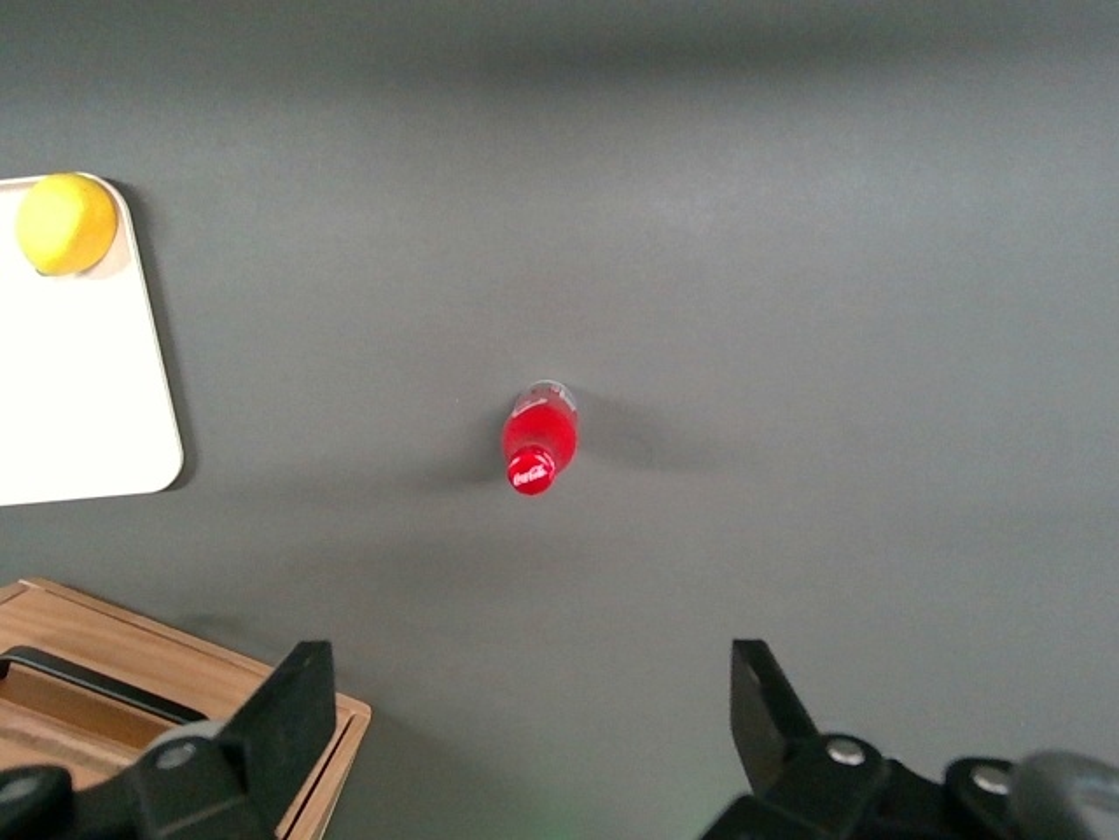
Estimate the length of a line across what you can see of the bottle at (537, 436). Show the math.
Actual size ≈ 5.2 cm
Edge pixels: (502, 435), (575, 439)
Apparent size = √((575 - 502)² + (439 - 435)²) = 73 px
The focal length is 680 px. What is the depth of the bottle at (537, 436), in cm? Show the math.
Depth = focal length · actual size / apparent size = 680 · 5.2 / 73 = 48.4 cm
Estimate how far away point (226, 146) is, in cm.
54.9
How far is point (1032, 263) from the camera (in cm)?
55.5
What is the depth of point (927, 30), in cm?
52.4
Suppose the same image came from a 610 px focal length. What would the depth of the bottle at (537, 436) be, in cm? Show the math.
Depth = focal length · actual size / apparent size = 610 · 5.2 / 73 = 43.5 cm
